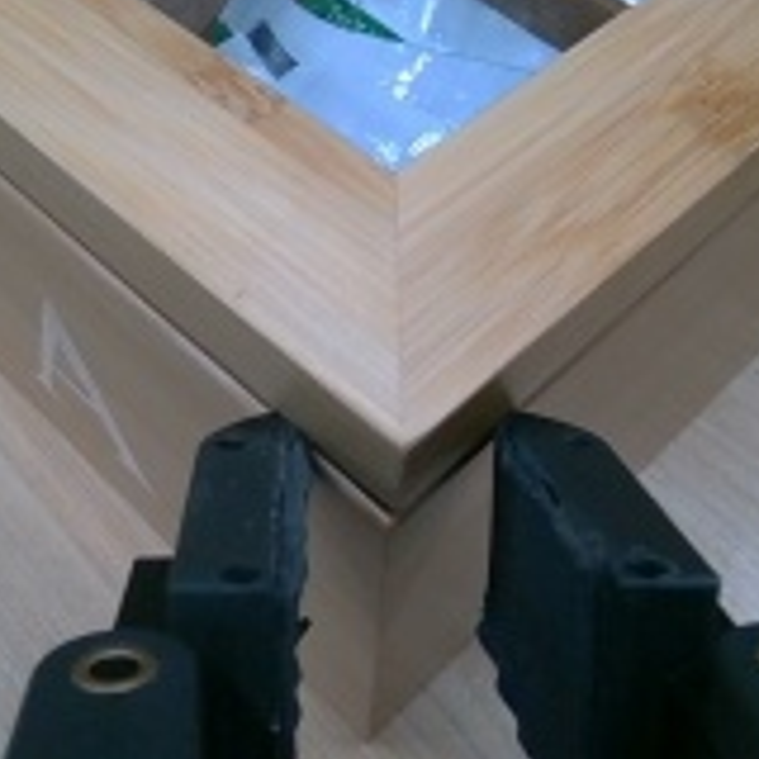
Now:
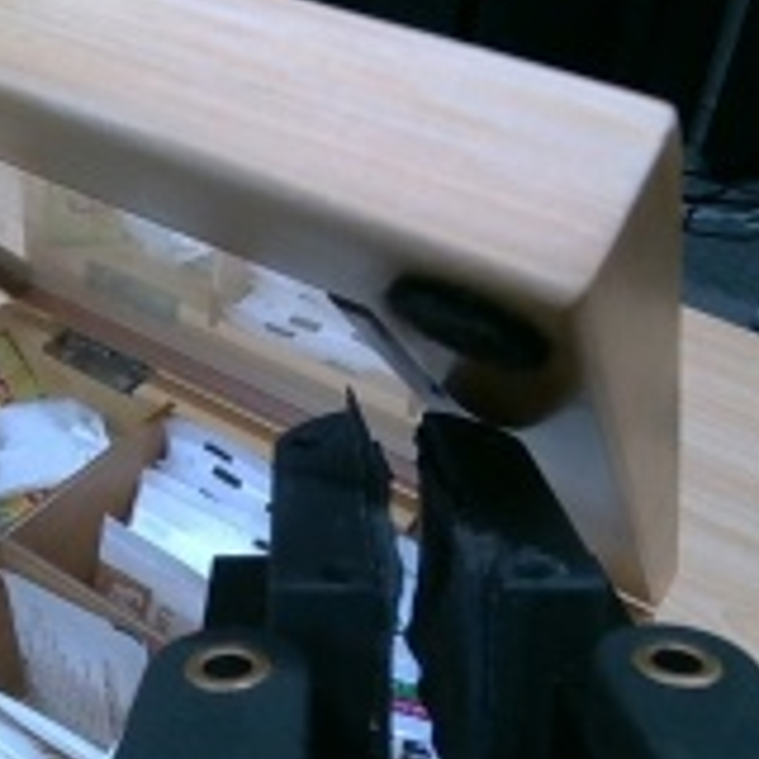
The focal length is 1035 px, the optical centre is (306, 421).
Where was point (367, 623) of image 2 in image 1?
on the gripper
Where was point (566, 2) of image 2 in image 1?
out of view
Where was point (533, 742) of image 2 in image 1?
on the gripper
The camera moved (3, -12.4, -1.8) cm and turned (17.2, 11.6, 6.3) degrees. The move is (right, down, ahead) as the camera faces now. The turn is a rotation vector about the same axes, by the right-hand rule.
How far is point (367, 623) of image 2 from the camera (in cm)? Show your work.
Same point in image 1: it moves with the camera, so can't triangulate
Depth: about 7.4 cm
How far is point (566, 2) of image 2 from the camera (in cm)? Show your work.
Same point in image 1: out of view, so can't triangulate
Depth: about 201.7 cm
